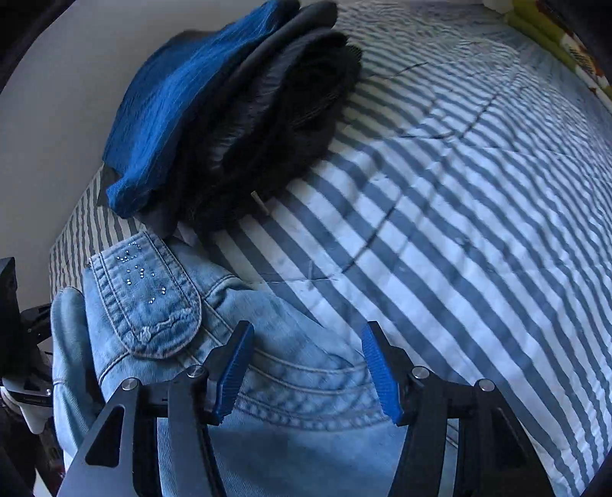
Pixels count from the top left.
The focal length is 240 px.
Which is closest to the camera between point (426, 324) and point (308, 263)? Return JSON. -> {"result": "point (426, 324)"}
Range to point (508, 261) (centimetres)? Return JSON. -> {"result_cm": 13.3}
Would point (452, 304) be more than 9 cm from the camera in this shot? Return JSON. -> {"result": true}
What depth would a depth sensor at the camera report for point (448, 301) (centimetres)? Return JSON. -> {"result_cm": 13.8}
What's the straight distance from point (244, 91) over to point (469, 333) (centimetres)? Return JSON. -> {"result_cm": 22.7}
